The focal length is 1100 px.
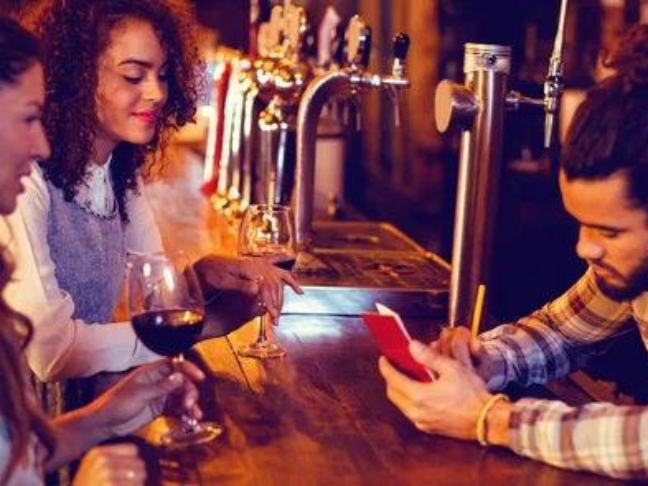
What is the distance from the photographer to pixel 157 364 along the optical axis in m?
1.61

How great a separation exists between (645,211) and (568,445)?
35 cm

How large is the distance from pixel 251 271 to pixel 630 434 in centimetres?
99

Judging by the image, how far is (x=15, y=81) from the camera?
4.62 ft

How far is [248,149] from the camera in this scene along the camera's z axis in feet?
12.0

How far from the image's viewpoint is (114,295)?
2467 millimetres

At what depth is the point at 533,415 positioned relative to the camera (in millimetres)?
1532

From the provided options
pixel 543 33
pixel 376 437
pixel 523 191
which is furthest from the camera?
pixel 543 33

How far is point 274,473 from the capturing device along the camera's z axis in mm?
1445

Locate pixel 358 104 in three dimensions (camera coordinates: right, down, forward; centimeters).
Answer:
(9, -35, 278)

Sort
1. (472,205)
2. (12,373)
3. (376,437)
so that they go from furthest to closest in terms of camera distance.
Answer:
(472,205) → (376,437) → (12,373)

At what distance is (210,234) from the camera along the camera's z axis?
335 centimetres

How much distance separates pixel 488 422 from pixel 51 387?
3.59 feet

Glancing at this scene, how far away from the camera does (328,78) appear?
2.63m

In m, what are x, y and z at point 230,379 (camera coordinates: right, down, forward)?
(-0.16, 0.23, 1.87)

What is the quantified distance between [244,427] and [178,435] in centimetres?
11

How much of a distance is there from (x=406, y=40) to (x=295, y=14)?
97cm

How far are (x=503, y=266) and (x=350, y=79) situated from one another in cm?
267

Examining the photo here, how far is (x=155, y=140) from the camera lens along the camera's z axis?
2.65m

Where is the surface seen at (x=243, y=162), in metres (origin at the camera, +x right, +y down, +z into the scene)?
(-0.28, -0.28, 3.88)

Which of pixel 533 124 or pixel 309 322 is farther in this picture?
pixel 533 124

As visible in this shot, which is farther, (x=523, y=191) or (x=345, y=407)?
(x=523, y=191)
